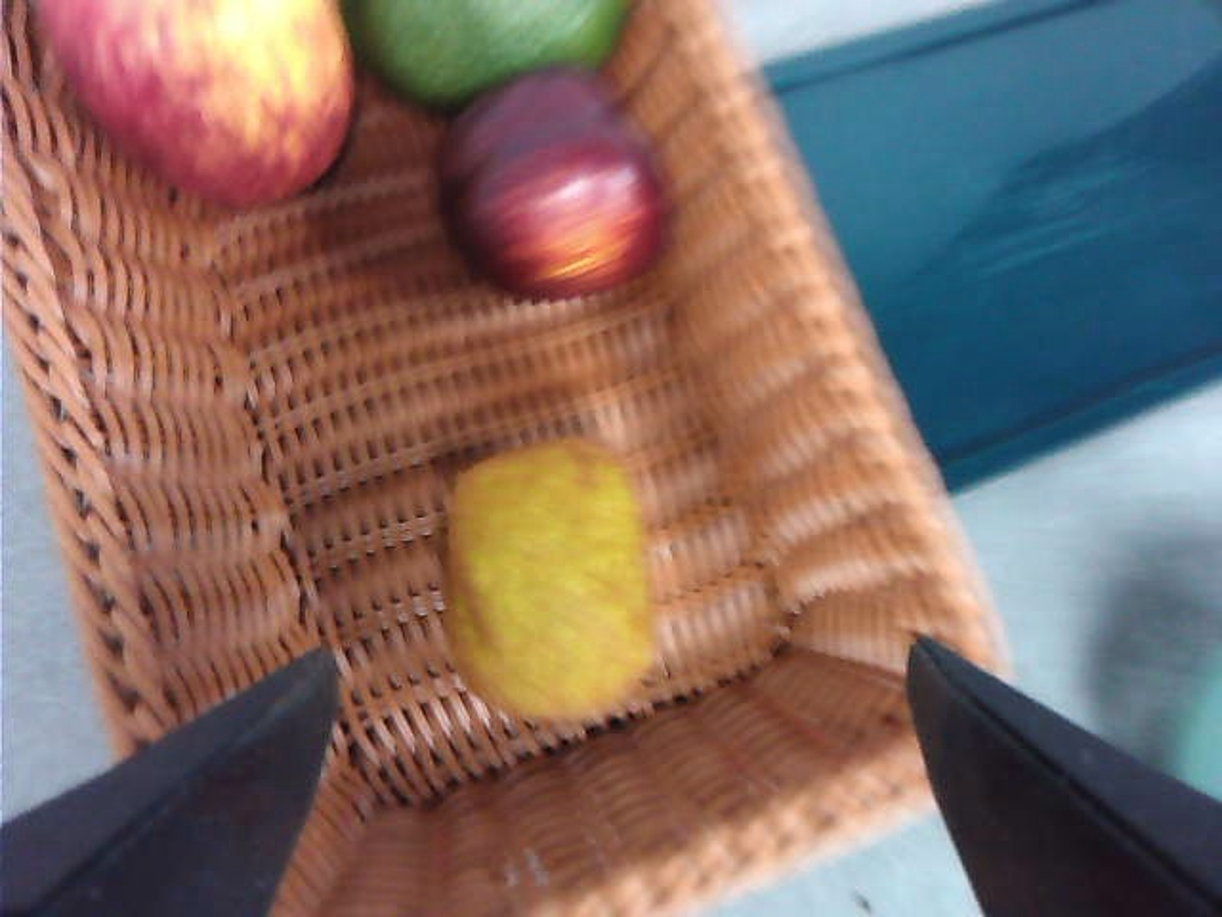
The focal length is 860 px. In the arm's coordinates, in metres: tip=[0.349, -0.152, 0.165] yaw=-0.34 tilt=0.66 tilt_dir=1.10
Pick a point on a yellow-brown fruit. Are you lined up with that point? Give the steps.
Yellow-brown fruit: at (550, 577)
Spot straight below the gripper: (592, 690)
Offset right in the image ≈ -0.011 m
Offset up in the image ≈ 0.026 m
Image right, in the arm's axes = (cos(yaw), sin(yaw)) = (cos(-0.34), sin(-0.34)) = (0.943, -0.333)
Image up, in the arm's axes = (-sin(yaw), cos(yaw)) = (0.333, 0.943)
Move = offset right × image right + offset up × image up = -0.011 × (0.943, -0.333) + 0.026 × (0.333, 0.943) = (-0.002, 0.028) m
New position = tip + move = (0.349, -0.152) + (-0.002, 0.028) = (0.347, -0.124) m
Distance to move = √((-0.002)² + 0.028²) = 0.028 m
Lined up (within 0.02 m)? 0.028 ≥ 0.02, so no
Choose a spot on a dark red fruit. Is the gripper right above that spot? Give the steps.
Dark red fruit: at (554, 201)
Spot straight below the gripper: (592, 690)
Offset right in the image ≈ -0.013 m
Offset up in the image ≈ 0.123 m
Image right, in the arm's axes = (cos(yaw), sin(yaw)) = (cos(-0.34), sin(-0.34)) = (0.943, -0.333)
Image up, in the arm's axes = (-sin(yaw), cos(yaw)) = (0.333, 0.943)
Move = offset right × image right + offset up × image up = -0.013 × (0.943, -0.333) + 0.123 × (0.333, 0.943) = (0.029, 0.120) m
New position = tip + move = (0.349, -0.152) + (0.029, 0.120) = (0.378, -0.032) m
Distance to move = √(0.029² + 0.120²) = 0.123 m
Lined up (within 0.02 m)? 0.123 ≥ 0.02, so no
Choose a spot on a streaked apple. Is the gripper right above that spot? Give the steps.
Streaked apple: at (189, 88)
Spot straight below the gripper: (592, 690)
Offset right in the image ≈ -0.102 m
Offset up in the image ≈ 0.140 m
Image right, in the arm's axes = (cos(yaw), sin(yaw)) = (cos(-0.34), sin(-0.34)) = (0.943, -0.333)
Image up, in the arm's axes = (-sin(yaw), cos(yaw)) = (0.333, 0.943)
Move = offset right × image right + offset up × image up = -0.102 × (0.943, -0.333) + 0.140 × (0.333, 0.943) = (-0.050, 0.166) m
New position = tip + move = (0.349, -0.152) + (-0.050, 0.166) = (0.299, 0.014) m
Distance to move = √((-0.050)² + 0.166²) = 0.173 m
Lined up (within 0.02 m)? 0.173 ≥ 0.02, so no
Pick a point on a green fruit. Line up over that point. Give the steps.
Green fruit: at (480, 37)
Spot straight below the gripper: (592, 690)
Offset right in the image ≈ -0.034 m
Offset up in the image ≈ 0.174 m
Image right, in the arm's axes = (cos(yaw), sin(yaw)) = (cos(-0.34), sin(-0.34)) = (0.943, -0.333)
Image up, in the arm's axes = (-sin(yaw), cos(yaw)) = (0.333, 0.943)
Move = offset right × image right + offset up × image up = -0.034 × (0.943, -0.333) + 0.174 × (0.333, 0.943) = (0.026, 0.175) m
New position = tip + move = (0.349, -0.152) + (0.026, 0.175) = (0.375, 0.023) m
Distance to move = √(0.026² + 0.175²) = 0.177 m
Lined up to begin with (within 0.02 m)? 0.177 ≥ 0.02, so no
